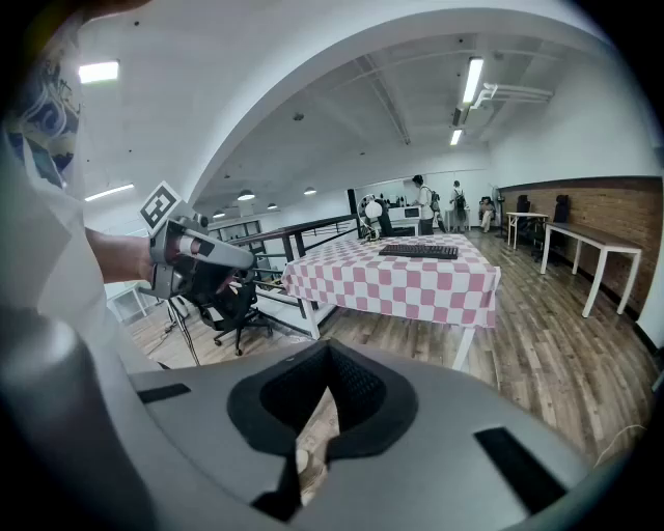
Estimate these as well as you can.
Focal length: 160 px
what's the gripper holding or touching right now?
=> nothing that i can see
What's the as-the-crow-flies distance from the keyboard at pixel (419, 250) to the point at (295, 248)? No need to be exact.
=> ~1.1 m
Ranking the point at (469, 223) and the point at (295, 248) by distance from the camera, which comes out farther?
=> the point at (469, 223)
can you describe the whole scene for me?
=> it's a big white room with a wood-look floor, ceiling lights and a wide arch overhead. a table with a pink and white checkered cloth has a black keyboard on it, and there are more tables along a brick wall on the right. a few people are in the background, and an arm with a gripper device carrying a square marker is on the left.
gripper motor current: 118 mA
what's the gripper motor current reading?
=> the gripper motor current is 118 mA.
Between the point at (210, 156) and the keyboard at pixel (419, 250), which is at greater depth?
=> the point at (210, 156)
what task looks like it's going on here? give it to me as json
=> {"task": "someone seems to be collecting demonstrations with hand-held grippers near a table", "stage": "not handling any object yet"}
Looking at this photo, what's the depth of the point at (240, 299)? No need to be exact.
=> ~1.5 m
